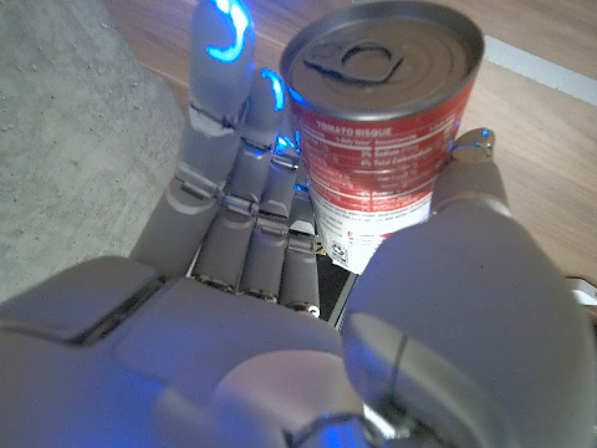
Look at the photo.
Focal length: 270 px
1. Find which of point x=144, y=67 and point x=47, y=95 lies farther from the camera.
point x=144, y=67
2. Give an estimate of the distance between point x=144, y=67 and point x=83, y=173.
approximately 21 centimetres
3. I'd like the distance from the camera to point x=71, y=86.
approximately 41 centimetres
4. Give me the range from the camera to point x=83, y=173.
approximately 49 centimetres
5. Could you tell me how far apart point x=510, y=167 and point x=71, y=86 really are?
approximately 60 centimetres
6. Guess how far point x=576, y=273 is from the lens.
approximately 47 centimetres
